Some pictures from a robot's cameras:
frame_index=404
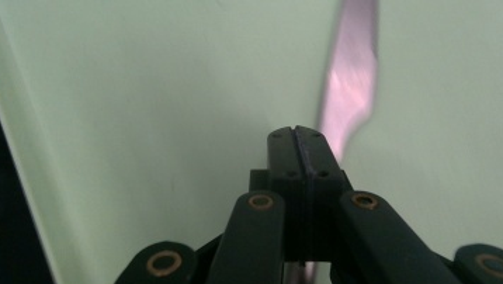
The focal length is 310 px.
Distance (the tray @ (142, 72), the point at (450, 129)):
14.8 cm
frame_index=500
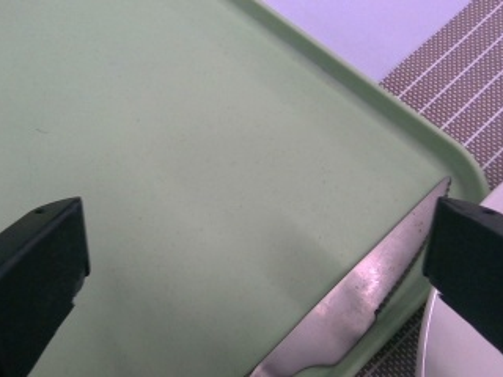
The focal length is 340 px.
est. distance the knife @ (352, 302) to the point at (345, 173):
5.9 cm
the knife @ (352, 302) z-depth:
15.0 cm
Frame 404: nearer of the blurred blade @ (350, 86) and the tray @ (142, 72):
the blurred blade
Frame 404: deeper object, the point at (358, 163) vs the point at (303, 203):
the point at (358, 163)
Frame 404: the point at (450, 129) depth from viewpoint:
12.5 cm
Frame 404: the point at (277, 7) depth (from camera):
14.9 cm
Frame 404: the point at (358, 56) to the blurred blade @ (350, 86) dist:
1.5 cm
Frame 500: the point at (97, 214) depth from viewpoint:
16.9 cm
